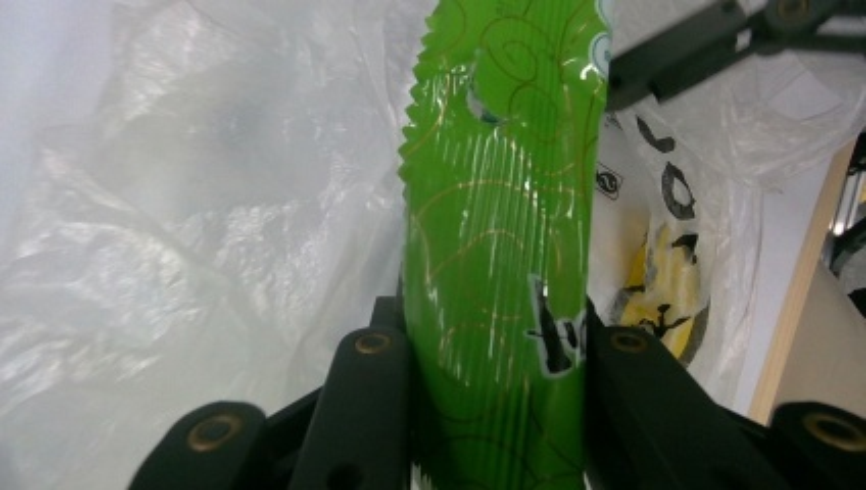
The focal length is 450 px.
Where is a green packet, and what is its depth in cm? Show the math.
Location: (497, 170)
Edge pixels: (408, 238), (587, 248)
Apparent size = √((587 − 408)² + (248 − 238)²) = 179 px
Real size ≈ 3.2 cm
Distance from the camera = focal length × real size / apparent size = 450 × 3.2 / 179 = 8.0 cm
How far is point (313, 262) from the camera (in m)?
0.18
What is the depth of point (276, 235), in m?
0.18
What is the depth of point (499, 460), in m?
0.07
